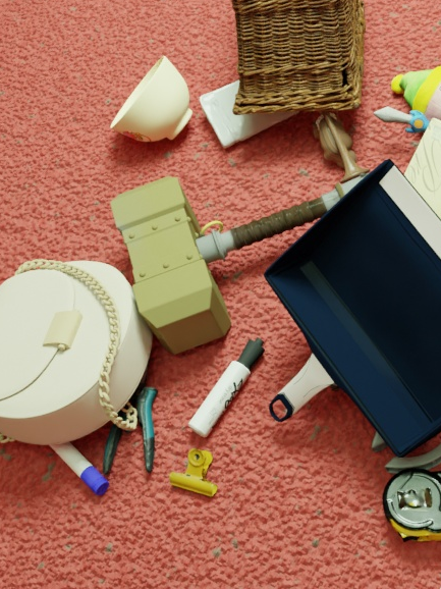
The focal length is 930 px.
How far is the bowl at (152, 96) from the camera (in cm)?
123.4
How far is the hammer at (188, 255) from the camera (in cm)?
109.8
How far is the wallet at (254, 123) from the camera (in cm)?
124.0
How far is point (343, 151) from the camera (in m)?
1.145
